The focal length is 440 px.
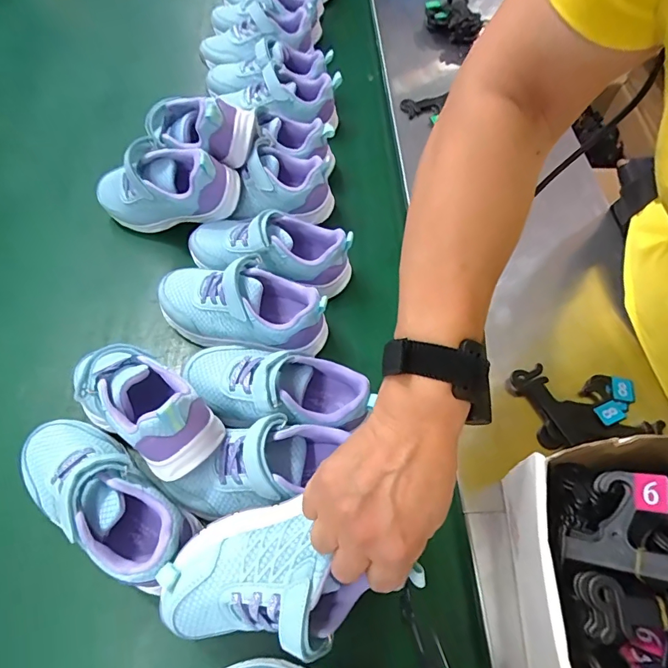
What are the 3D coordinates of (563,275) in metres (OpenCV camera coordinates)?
(0.281, -0.072, 0.542)

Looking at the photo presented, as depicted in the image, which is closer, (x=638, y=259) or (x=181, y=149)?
(x=638, y=259)

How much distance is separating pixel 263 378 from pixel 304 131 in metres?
0.36

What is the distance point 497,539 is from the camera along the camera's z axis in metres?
0.36

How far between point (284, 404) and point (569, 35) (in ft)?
0.98

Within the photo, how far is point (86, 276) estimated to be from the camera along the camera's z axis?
51.2 centimetres

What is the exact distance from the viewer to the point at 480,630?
0.33 m

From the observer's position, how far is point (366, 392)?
36.9cm

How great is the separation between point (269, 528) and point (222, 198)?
0.35 m

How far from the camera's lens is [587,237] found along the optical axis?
0.54 metres

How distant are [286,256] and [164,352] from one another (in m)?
0.16

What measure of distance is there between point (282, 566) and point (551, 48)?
33.7cm

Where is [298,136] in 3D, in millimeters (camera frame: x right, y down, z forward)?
(-45, -251, 560)

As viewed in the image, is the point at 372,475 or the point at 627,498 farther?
the point at 627,498

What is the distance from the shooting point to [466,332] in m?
0.26

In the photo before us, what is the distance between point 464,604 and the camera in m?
0.35

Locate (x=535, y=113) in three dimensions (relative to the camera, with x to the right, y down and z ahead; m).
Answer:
(0.113, -0.123, 0.249)

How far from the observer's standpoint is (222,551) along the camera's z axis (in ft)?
0.98

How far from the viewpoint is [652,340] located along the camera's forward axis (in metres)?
0.39

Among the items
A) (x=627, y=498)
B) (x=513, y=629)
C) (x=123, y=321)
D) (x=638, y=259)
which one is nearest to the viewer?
(x=627, y=498)

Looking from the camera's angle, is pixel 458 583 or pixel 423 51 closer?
pixel 458 583

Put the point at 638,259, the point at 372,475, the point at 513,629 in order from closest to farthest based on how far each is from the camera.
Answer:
1. the point at 372,475
2. the point at 513,629
3. the point at 638,259

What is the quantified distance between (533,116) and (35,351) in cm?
51.8
